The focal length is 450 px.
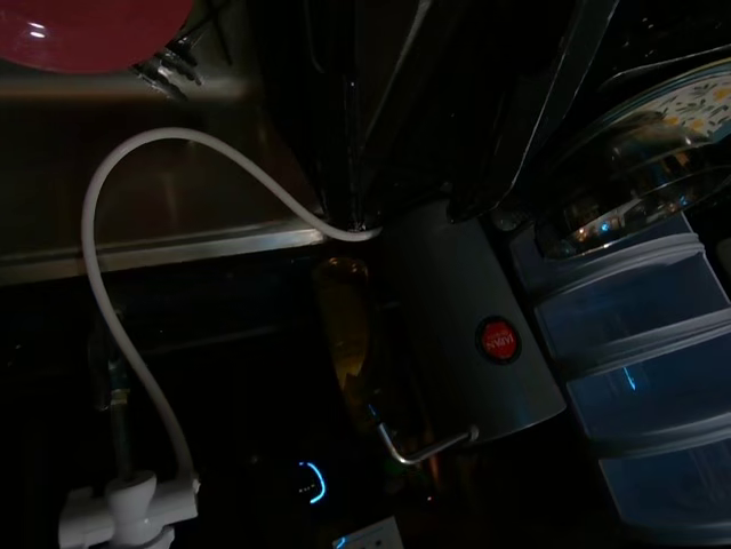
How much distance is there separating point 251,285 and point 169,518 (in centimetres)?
30.0

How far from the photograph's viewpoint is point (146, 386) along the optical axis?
15.97 inches

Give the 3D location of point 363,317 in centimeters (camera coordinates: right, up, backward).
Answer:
(0.3, -4.4, -56.8)

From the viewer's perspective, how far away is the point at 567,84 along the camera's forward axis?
6.5 centimetres

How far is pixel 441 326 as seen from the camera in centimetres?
44.5

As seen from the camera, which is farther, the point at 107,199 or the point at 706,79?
the point at 107,199

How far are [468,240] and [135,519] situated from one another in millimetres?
369

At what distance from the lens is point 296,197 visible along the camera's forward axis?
49.1cm

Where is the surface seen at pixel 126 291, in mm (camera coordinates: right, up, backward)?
(-251, -9, -482)

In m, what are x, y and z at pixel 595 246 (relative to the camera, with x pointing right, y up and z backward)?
(0.241, 0.037, -0.459)

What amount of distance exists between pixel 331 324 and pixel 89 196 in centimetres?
28.3

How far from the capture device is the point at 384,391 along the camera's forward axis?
53.9cm

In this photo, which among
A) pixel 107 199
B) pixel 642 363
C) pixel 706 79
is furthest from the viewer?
pixel 642 363

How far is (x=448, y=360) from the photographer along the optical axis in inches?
17.21

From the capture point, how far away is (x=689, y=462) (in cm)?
48.6

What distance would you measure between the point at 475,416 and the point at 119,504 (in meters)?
0.29

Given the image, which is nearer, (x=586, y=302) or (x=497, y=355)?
(x=497, y=355)

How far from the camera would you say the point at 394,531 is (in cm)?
54.1

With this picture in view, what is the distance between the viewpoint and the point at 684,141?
0.36m

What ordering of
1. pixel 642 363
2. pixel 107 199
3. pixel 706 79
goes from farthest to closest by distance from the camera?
pixel 642 363
pixel 107 199
pixel 706 79

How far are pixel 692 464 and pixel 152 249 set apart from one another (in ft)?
2.04

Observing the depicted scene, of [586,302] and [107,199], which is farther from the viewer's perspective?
[586,302]

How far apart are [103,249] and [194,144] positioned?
0.15 meters
